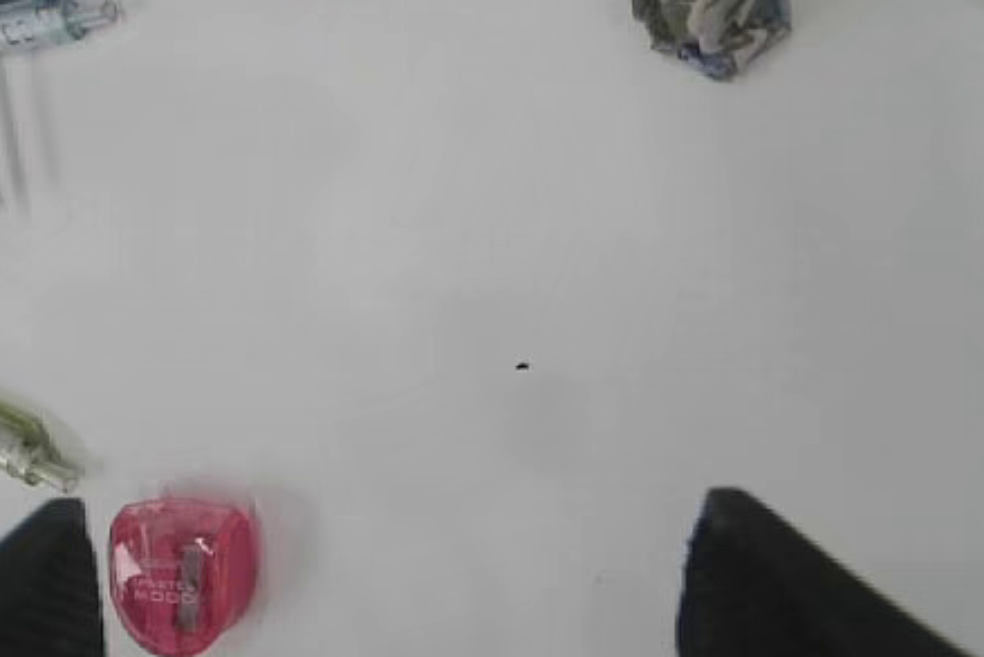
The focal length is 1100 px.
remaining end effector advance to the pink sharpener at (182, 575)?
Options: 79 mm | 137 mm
137 mm
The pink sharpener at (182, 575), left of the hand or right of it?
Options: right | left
left
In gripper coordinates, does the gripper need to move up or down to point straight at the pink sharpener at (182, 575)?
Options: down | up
down
